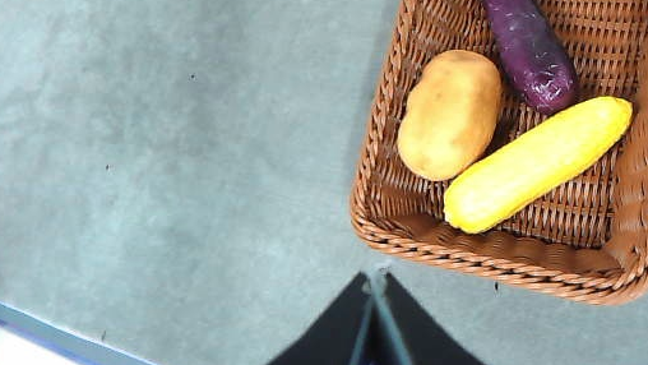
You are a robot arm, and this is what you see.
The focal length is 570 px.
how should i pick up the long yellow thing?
grip it gently around the middle across its narrow side, then lift it straight up so it clears the basket rim.

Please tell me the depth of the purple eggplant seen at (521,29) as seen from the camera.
Roughly 38.1 cm.

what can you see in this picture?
there's a brown woven basket holding a potato, a purple eggplant and a long yellow vegetable, plus a dark gripper at the bottom edge.

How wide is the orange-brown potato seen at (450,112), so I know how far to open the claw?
Roughly 6.0 cm.

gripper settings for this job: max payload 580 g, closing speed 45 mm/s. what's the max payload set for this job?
the max payload is set to 580 g.

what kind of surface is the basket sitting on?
a plain grey-green surface

